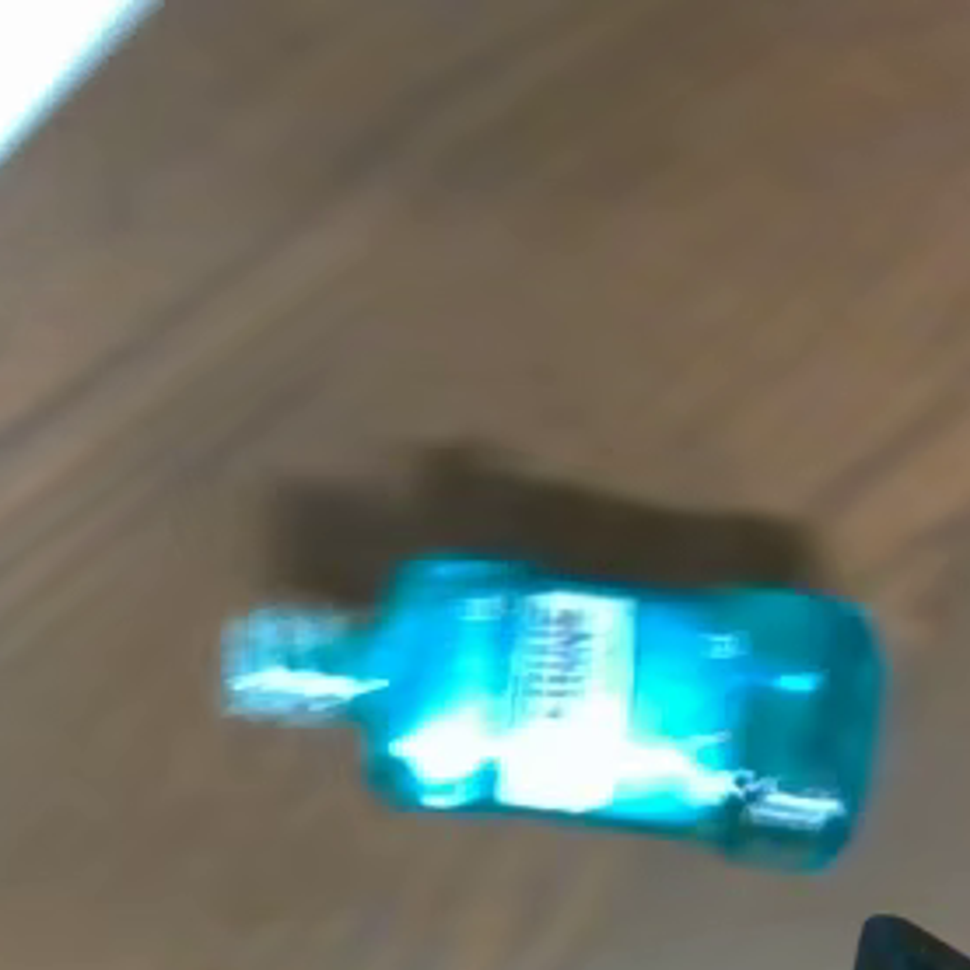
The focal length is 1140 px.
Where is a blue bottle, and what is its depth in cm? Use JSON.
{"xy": [555, 698], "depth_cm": 30.8}
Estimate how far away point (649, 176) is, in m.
0.370
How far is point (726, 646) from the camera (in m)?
0.306
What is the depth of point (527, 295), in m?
0.375
